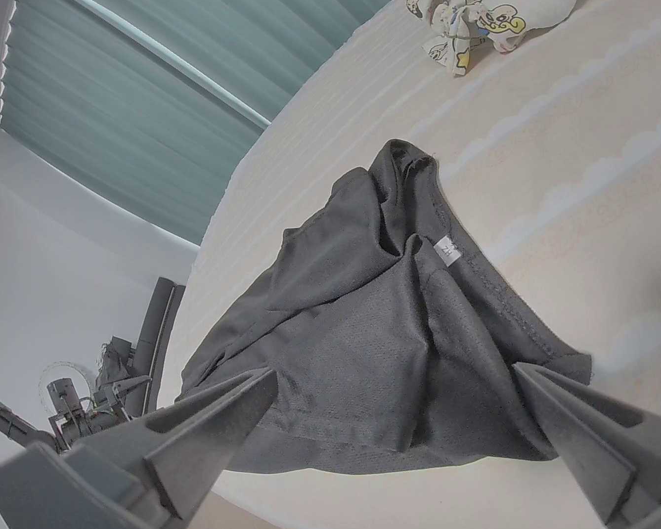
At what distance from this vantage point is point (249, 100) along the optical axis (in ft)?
4.764

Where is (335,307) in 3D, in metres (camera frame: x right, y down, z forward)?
(0.003, 0.031, 0.186)

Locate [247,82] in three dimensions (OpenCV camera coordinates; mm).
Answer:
(-557, -1089, 1353)

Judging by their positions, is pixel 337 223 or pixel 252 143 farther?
pixel 252 143

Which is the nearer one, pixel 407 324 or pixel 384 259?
pixel 407 324

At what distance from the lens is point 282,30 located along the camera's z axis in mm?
1098

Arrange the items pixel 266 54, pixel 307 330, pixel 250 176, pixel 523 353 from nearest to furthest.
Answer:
pixel 523 353
pixel 307 330
pixel 250 176
pixel 266 54

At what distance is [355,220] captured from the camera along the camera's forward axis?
192 millimetres

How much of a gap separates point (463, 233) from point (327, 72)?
2.990 ft

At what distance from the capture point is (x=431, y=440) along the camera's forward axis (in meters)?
0.094

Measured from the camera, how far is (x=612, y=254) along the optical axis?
0.068 metres

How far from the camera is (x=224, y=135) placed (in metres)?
1.662

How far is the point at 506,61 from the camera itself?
0.495 feet

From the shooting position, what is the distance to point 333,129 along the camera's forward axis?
0.400 metres

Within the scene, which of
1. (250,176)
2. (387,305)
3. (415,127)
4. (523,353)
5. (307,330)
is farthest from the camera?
(250,176)

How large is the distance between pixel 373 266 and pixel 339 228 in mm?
59

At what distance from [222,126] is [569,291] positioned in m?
1.995

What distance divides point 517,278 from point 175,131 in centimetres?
217.8

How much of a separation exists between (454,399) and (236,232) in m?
0.628

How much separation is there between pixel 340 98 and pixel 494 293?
497 millimetres

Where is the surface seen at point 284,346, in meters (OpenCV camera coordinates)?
(-0.042, 0.072, 0.226)

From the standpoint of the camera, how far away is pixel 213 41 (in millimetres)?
1137

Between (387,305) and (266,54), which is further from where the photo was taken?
(266,54)
